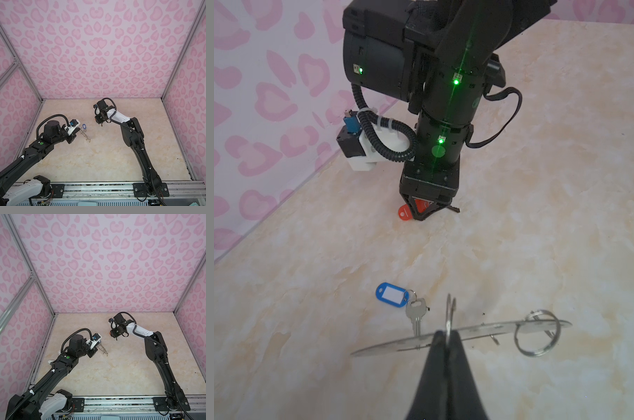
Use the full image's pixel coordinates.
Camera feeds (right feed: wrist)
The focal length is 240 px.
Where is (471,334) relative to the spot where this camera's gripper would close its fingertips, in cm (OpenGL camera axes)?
(4.6, -7.8, -16.3)

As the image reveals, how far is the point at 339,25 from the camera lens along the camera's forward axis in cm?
45.7

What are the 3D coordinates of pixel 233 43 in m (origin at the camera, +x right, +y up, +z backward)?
(-0.280, 0.233, -0.376)

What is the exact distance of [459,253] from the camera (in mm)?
314

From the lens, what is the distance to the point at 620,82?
15.35 inches

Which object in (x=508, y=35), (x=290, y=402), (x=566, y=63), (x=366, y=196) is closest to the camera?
(x=508, y=35)

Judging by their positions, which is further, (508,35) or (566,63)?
(566,63)

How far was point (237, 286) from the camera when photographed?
1.322ft

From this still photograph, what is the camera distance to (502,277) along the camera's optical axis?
280 mm

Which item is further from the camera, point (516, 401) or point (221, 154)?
point (221, 154)

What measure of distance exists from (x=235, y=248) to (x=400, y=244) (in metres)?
0.321

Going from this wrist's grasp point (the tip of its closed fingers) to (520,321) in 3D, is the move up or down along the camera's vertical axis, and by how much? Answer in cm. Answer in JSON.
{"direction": "down", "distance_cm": 6.1}

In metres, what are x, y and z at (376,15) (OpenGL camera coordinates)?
(-0.036, 0.140, -0.185)

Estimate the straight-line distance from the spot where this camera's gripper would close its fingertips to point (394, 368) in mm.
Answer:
210

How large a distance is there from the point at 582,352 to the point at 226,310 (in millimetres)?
482

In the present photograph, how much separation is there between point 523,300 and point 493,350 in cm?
6.0

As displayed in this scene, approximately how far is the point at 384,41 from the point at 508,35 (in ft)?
0.327

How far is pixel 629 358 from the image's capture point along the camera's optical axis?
20.5cm

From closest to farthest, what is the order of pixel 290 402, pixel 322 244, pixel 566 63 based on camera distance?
pixel 290 402, pixel 322 244, pixel 566 63

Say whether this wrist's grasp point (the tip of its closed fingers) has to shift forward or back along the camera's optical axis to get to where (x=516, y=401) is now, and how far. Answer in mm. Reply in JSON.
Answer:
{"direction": "forward", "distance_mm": 123}

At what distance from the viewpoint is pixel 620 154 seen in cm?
31.6

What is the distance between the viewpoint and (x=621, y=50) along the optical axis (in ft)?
1.419

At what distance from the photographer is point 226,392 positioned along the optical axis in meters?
0.314

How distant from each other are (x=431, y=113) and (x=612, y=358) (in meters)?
0.281

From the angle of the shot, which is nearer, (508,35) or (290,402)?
(508,35)

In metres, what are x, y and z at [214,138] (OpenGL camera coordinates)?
(-0.329, 0.107, -0.405)

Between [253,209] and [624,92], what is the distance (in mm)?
706
